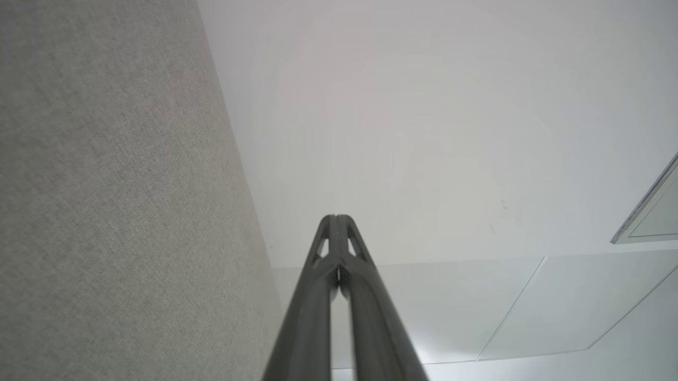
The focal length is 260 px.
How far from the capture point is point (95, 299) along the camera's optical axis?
0.494 feet

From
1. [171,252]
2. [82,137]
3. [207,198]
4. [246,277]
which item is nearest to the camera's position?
[82,137]

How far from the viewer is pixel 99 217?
0.511 feet

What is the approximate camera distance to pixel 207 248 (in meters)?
0.279

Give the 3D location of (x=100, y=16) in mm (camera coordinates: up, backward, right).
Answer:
(110, -160, -156)

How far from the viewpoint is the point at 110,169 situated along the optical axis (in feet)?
0.539

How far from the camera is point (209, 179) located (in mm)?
298

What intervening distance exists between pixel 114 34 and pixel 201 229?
0.599ft

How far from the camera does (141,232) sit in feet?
0.617

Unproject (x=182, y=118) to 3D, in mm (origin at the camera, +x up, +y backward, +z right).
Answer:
(63, -250, -152)

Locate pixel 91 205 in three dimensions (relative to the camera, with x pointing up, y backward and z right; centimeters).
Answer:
(-1.3, -15.0, -14.9)

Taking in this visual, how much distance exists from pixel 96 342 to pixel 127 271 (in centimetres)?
4.4

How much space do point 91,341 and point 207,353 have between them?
0.148 metres

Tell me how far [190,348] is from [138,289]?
9.9cm

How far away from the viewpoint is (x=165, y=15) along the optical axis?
9.13 inches

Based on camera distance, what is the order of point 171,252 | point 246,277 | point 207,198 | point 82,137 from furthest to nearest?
point 246,277
point 207,198
point 171,252
point 82,137

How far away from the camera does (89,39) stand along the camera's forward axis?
15.2cm

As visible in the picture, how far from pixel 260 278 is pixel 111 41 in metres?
0.408

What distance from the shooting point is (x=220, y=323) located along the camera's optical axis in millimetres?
301

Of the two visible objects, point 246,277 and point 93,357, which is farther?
point 246,277

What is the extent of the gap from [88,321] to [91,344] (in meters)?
0.015

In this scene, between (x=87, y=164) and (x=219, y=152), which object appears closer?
(x=87, y=164)

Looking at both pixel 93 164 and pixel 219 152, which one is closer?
pixel 93 164
